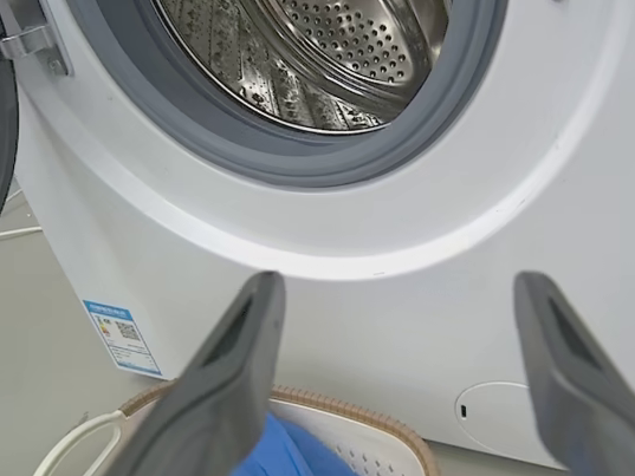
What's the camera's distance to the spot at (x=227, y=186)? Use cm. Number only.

52.5

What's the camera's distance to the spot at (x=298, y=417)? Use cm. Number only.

52.1

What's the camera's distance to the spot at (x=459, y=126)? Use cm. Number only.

40.0

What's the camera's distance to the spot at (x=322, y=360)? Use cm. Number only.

58.0

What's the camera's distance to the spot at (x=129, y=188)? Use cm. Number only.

56.3

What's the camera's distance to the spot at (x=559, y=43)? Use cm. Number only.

33.9

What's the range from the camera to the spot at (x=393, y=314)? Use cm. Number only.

50.2

